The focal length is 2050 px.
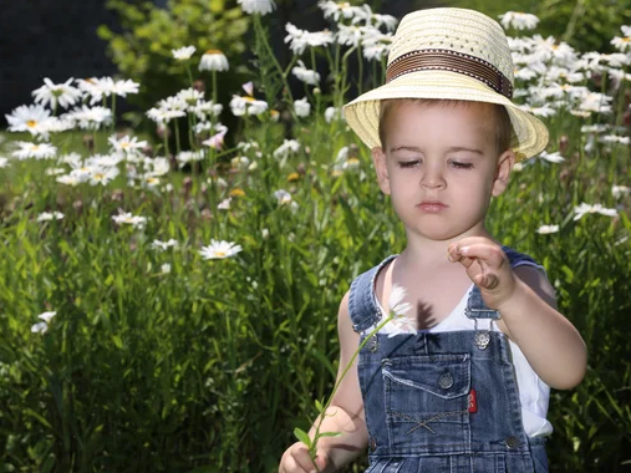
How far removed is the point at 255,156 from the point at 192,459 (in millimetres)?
934

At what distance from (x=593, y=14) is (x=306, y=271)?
374 inches

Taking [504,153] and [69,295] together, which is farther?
[69,295]

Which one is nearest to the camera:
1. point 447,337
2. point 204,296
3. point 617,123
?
point 447,337

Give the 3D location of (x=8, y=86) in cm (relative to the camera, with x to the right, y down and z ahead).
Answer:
(-357, -174, 2384)

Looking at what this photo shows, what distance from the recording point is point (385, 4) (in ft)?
86.6

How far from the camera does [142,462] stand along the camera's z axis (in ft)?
18.5

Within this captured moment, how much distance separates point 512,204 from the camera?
6314mm

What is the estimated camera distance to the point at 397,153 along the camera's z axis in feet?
11.6

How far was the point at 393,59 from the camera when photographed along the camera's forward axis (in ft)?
12.5

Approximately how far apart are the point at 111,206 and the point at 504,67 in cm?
272

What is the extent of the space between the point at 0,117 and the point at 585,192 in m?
17.3

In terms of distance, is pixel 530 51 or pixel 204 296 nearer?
pixel 204 296

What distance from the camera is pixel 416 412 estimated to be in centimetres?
363

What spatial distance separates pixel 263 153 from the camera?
5.79 metres

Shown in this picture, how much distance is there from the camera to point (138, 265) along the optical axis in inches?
233

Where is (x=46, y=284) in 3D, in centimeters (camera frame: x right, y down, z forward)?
(-74, 13, 569)

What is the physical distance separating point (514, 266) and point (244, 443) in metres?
2.30

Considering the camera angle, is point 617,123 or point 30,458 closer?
point 30,458

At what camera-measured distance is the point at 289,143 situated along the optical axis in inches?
262

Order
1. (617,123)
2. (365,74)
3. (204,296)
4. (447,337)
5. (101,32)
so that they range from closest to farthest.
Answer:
1. (447,337)
2. (204,296)
3. (617,123)
4. (101,32)
5. (365,74)

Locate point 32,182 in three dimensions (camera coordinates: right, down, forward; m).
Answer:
(-0.88, -0.17, 6.39)

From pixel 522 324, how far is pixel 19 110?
3.27m
